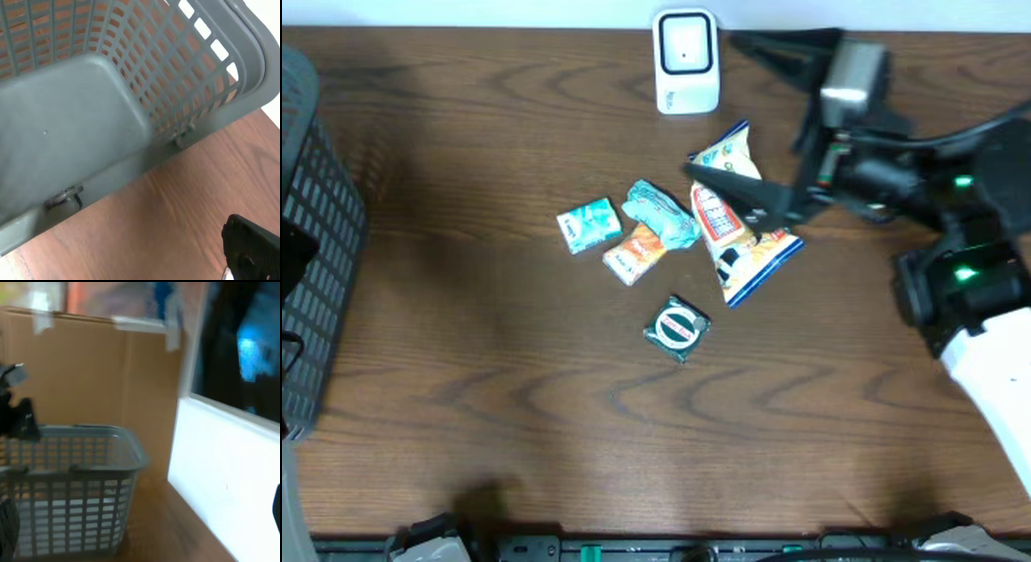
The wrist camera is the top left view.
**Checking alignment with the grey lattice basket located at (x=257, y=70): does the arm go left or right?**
right

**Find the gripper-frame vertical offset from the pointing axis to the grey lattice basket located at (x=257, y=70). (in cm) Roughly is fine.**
3 up

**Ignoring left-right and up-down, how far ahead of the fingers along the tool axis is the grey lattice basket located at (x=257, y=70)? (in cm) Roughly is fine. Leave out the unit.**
18

